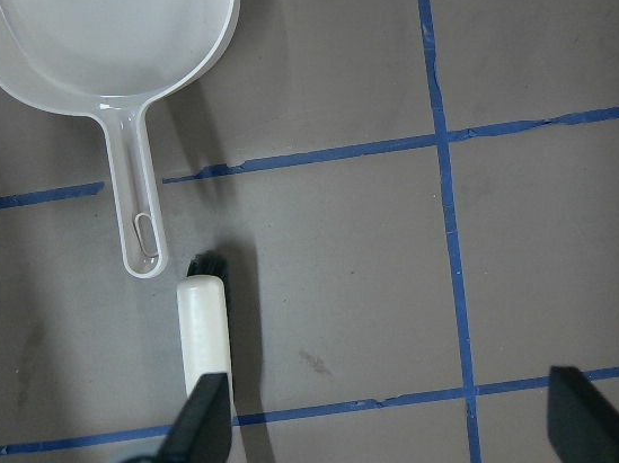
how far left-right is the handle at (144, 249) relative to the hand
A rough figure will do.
left by 16 cm
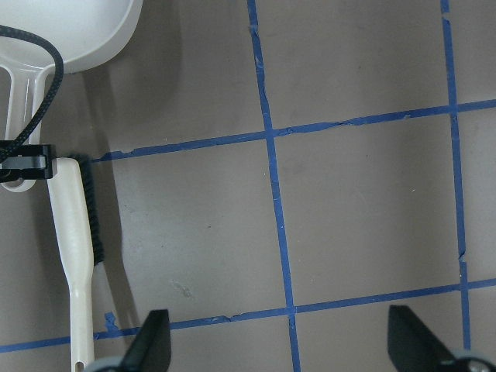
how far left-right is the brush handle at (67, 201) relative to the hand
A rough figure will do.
left by 22 cm
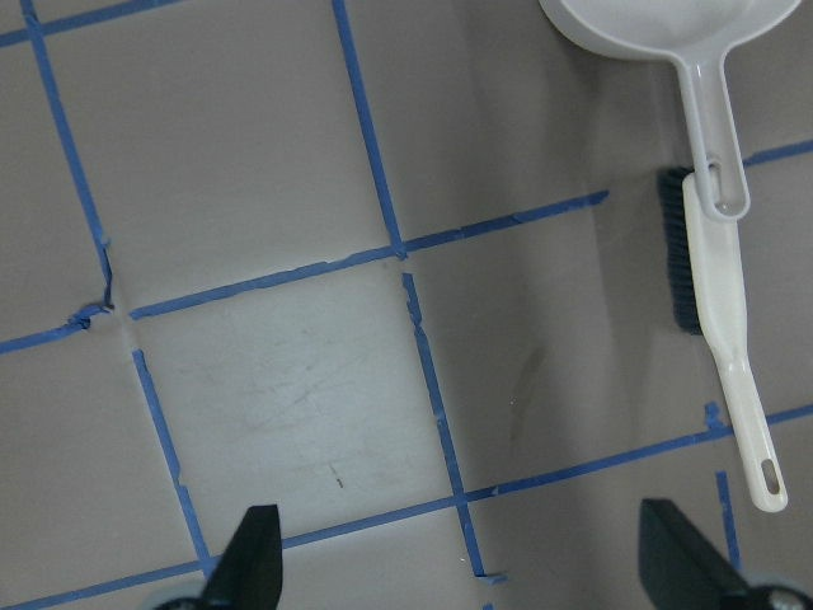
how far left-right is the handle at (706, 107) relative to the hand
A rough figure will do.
right by 21 cm
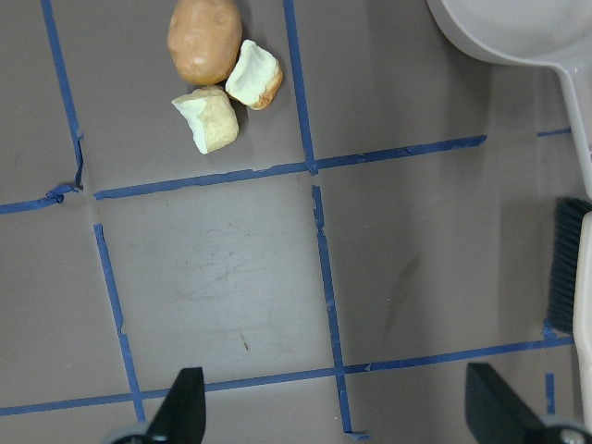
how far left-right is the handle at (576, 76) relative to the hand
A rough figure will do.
right by 23 cm
